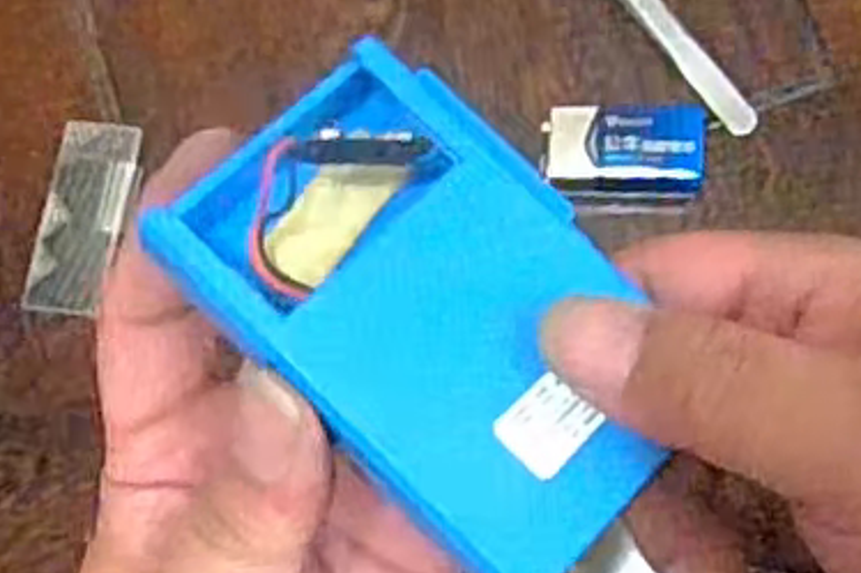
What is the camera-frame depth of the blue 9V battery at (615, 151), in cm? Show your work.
Edge pixels: (542, 151), (706, 151)
Physical size across the view ≈ 4.9 cm
Apparent size = 706 − 542 = 164 px
Focal length ≈ 1300 px
Depth = focal length × physical size / apparent size = 1300 × 4.9 / 164 = 38.8 cm
